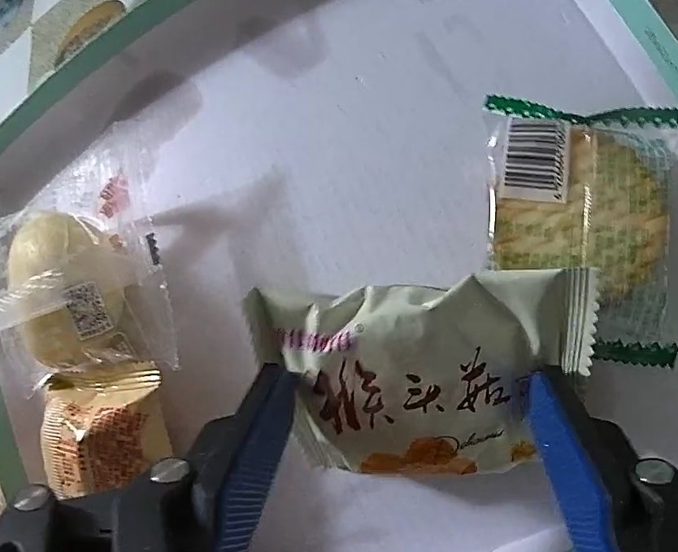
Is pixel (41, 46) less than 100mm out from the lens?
no
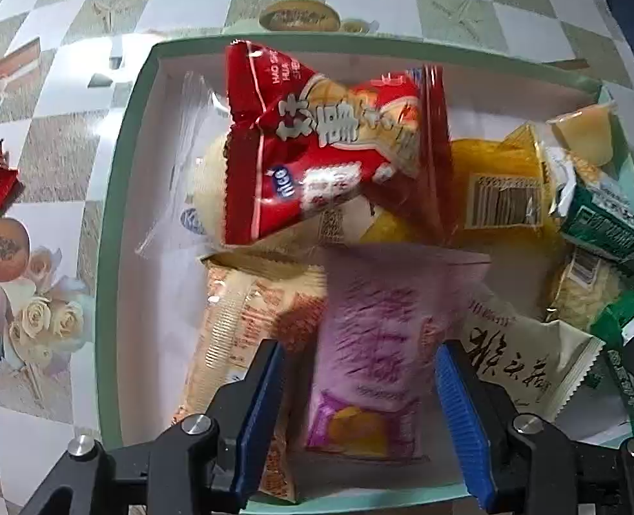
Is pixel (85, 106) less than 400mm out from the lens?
yes
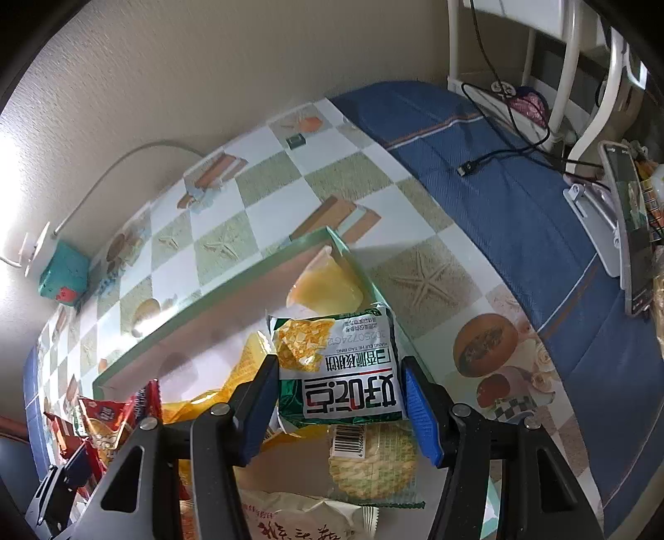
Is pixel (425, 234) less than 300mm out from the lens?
yes
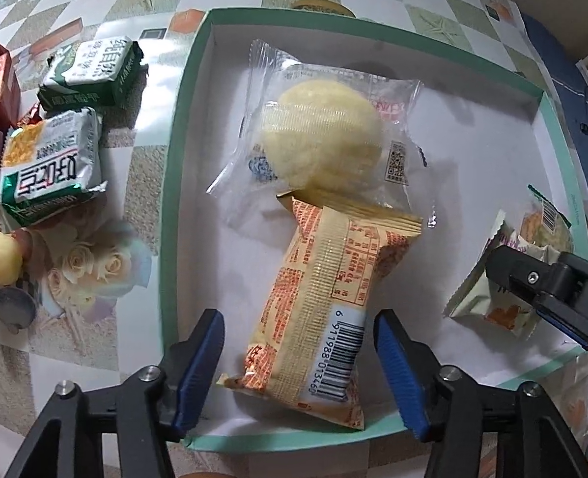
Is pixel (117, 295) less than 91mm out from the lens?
no
